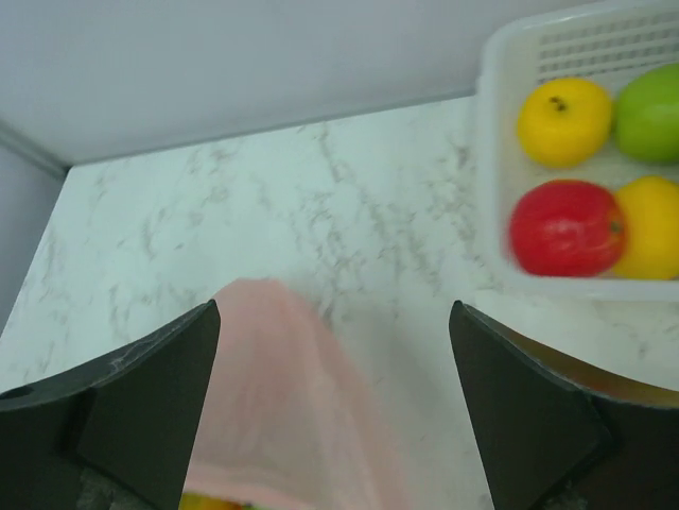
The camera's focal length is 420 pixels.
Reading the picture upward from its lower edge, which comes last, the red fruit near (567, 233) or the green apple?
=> The green apple.
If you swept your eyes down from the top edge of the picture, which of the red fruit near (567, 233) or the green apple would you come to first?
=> The green apple.
